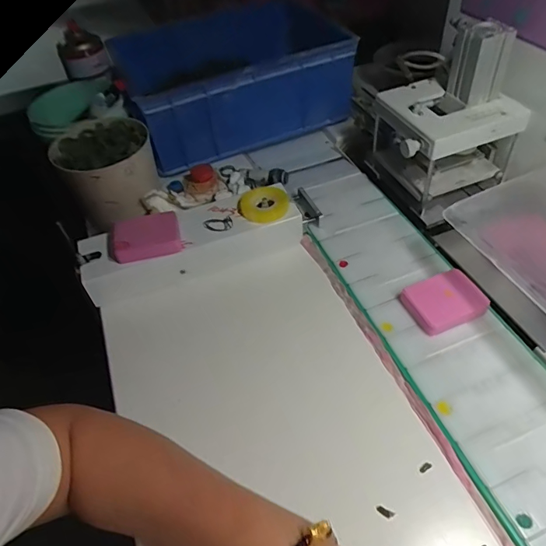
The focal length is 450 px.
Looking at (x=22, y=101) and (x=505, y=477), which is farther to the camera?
(x=22, y=101)

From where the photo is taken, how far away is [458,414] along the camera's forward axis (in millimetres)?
386

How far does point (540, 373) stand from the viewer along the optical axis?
1.334ft

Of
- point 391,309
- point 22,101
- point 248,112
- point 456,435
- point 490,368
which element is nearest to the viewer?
point 456,435

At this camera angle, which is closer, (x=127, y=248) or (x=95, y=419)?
(x=95, y=419)

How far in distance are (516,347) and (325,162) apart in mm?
372

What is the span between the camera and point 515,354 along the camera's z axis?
1.377ft

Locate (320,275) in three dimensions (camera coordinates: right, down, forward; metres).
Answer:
(0.054, 0.003, 0.515)

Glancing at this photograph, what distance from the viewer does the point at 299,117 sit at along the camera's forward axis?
27.32 inches

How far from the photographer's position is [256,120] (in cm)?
66.8

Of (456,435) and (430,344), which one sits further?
(430,344)

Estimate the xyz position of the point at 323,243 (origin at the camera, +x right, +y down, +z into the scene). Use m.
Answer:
(0.061, -0.035, 0.542)

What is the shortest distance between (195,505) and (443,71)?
0.564m

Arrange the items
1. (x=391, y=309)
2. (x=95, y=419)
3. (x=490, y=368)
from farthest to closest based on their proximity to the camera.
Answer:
(x=391, y=309) > (x=490, y=368) > (x=95, y=419)

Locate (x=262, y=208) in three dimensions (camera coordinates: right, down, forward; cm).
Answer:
(-1.3, -7.7, 53.4)

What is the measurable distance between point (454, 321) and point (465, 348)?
28 mm

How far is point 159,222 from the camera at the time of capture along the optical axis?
494mm

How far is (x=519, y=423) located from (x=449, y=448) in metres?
0.064

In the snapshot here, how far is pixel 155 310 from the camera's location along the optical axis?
0.516 metres

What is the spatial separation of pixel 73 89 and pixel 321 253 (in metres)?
0.437

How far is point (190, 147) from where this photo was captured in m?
0.680

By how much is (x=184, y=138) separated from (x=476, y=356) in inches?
19.15

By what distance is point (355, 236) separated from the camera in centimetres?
53.9
